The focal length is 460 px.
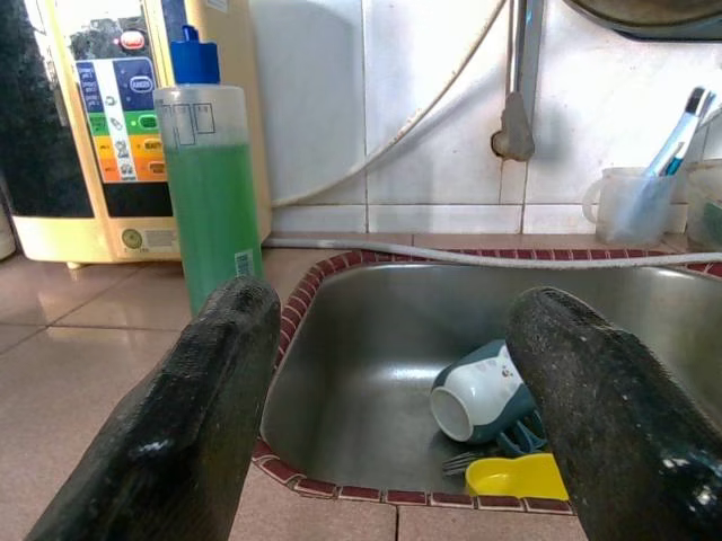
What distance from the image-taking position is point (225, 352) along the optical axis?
0.232ft

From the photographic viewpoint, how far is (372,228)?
57.6cm

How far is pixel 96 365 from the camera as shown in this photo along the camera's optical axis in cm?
30.0

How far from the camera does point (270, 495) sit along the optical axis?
0.196 meters

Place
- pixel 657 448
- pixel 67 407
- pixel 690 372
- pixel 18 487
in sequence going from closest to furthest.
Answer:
1. pixel 657 448
2. pixel 18 487
3. pixel 67 407
4. pixel 690 372

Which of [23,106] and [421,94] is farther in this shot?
[421,94]

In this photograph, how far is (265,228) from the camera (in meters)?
0.496

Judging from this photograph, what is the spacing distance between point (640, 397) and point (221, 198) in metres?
0.291

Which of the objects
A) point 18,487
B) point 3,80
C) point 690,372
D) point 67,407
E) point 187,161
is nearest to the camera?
point 18,487

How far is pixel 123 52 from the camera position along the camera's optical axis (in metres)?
0.358

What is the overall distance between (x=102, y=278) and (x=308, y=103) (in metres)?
0.296

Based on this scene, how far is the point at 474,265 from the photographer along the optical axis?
488mm

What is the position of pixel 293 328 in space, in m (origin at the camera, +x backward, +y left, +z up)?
(-0.355, 0.054, -0.045)

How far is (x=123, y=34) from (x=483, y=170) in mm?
387

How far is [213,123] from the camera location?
297mm

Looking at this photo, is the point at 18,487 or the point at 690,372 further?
the point at 690,372

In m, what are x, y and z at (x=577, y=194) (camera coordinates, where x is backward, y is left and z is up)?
(-0.539, -0.258, 0.092)

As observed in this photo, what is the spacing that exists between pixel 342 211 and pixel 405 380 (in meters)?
0.221

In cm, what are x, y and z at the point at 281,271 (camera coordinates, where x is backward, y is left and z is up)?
(-45.9, 8.2, 0.0)

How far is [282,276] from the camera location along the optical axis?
0.442 metres

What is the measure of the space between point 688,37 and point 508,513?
1.735 ft

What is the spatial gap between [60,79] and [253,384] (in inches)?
16.12

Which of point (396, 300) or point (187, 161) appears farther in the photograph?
point (396, 300)
